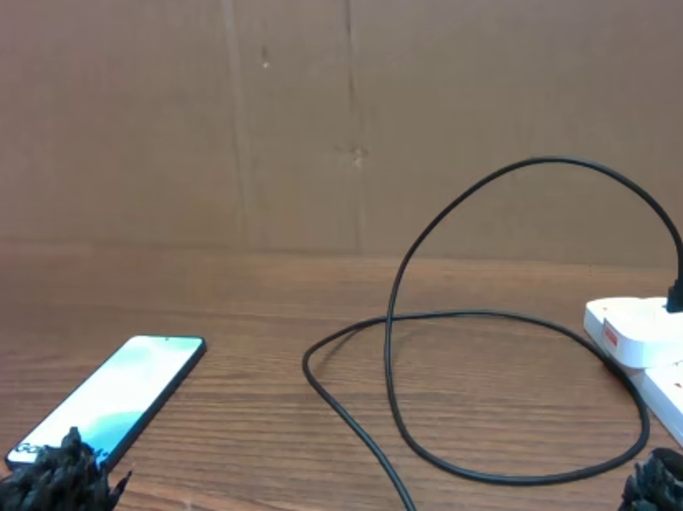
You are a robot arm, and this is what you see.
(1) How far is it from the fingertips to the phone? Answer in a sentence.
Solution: From the fingertips, the distance to the phone comes to 14.5 in.
